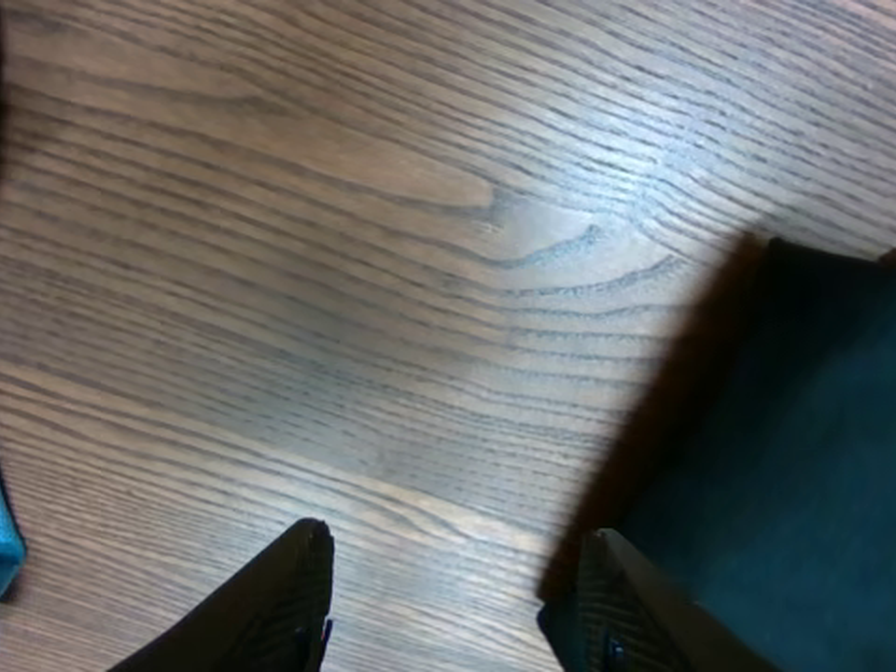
tool tip to the fabric at pixel (842, 516) along axis = 0.077 m
side offset the fabric at pixel (842, 516) = right: 0.122 m
